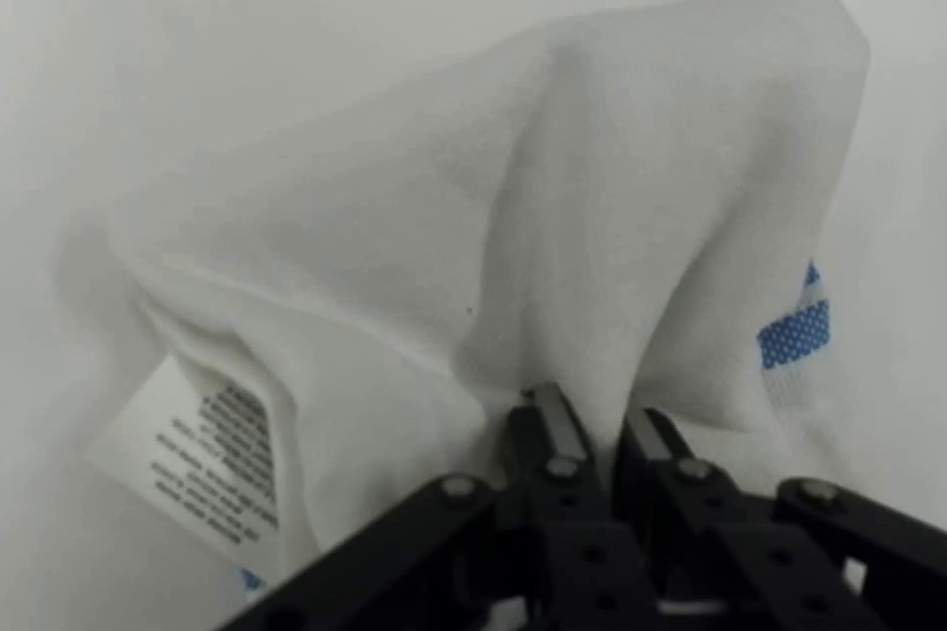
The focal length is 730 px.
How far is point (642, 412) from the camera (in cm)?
15.6
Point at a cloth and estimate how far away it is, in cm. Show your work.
Position in the image: (537, 224)
Opposite edges: (168, 342), (819, 228)
Apparent size = sqrt((819 - 168)**2 + (342 - 228)**2) = 661 px
Real size ~ 14.0 cm
Distance from the camera = focal length * real size / apparent size = 730 * 14.0 / 661 = 15.5 cm
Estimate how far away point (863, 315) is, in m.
0.19
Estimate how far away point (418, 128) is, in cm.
15.1
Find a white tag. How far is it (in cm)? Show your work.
Position in the image: (181, 448)
Opposite edges: (174, 519), (256, 401)
Apparent size = sqrt((256 - 174)**2 + (519 - 401)**2) = 144 px
Real size ~ 3.4 cm
Distance from the camera = focal length * real size / apparent size = 730 * 3.4 / 144 = 17.2 cm
